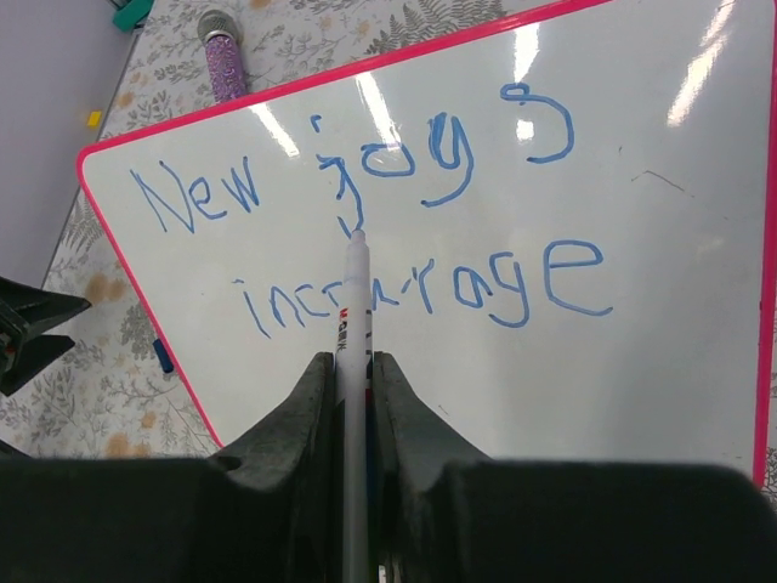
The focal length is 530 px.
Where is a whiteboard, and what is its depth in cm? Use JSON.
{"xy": [536, 151], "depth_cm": 25.5}
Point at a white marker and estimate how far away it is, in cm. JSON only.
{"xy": [353, 315], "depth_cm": 13.9}
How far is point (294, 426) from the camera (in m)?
0.087
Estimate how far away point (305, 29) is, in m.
0.645
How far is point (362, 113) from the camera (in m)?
0.278
